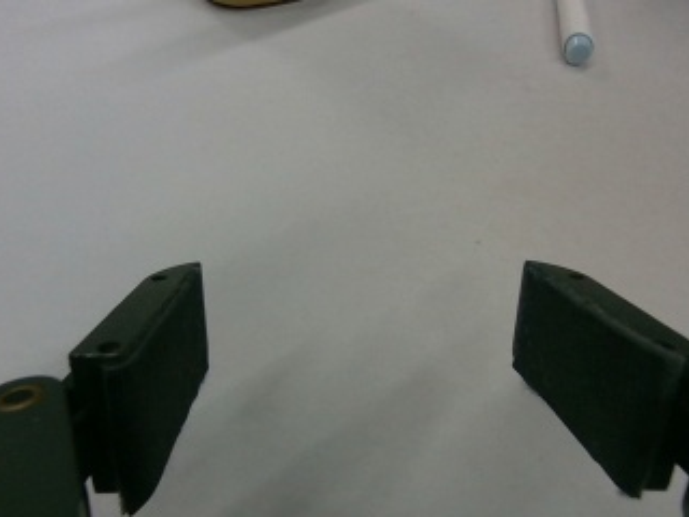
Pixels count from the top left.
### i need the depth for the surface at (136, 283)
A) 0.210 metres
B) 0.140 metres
B)

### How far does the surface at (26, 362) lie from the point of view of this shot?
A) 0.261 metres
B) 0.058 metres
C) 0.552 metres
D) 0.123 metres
D)

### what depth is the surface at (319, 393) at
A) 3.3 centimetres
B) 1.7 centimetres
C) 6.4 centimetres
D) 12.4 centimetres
D)

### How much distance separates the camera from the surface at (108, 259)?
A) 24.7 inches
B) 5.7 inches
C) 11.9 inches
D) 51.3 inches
B)

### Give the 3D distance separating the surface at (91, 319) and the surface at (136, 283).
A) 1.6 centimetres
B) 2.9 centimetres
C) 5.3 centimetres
A)

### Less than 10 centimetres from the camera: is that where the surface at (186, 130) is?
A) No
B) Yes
A)

